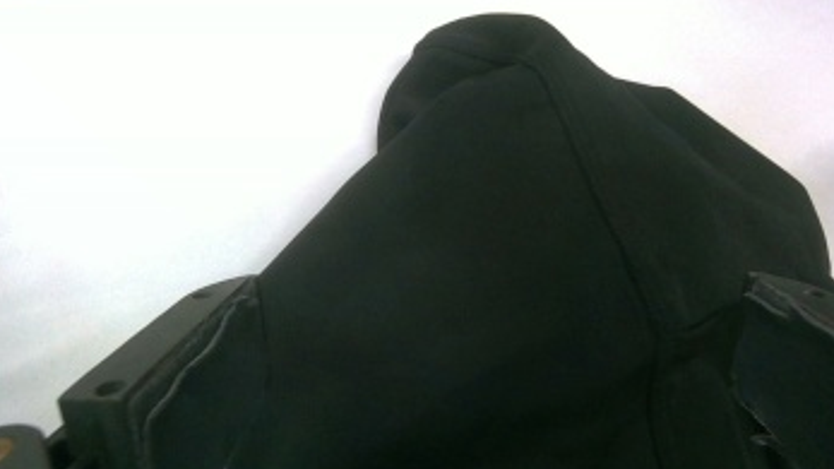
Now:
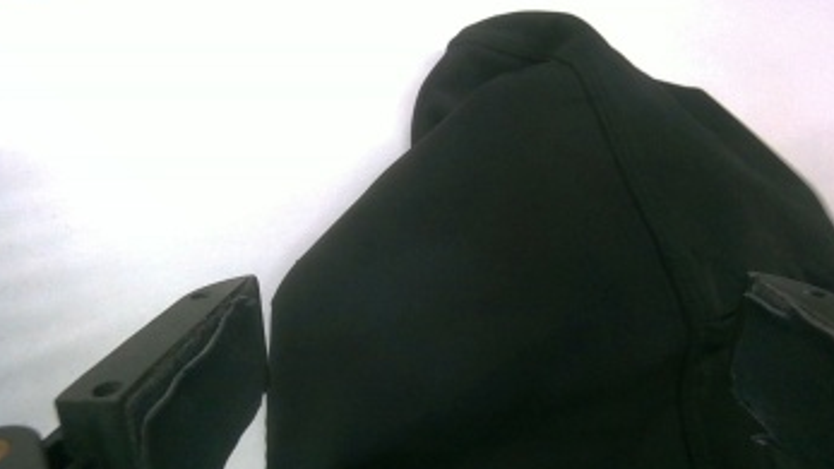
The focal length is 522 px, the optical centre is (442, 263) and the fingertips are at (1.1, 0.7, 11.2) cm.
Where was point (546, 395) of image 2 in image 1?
[518, 408]
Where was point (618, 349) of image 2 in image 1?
[593, 360]
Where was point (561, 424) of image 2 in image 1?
[533, 438]
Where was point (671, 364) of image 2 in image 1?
[640, 376]
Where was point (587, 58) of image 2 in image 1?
[551, 62]
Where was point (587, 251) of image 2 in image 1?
[561, 259]
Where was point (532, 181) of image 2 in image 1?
[502, 188]
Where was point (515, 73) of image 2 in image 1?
[480, 77]
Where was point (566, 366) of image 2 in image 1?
[538, 378]
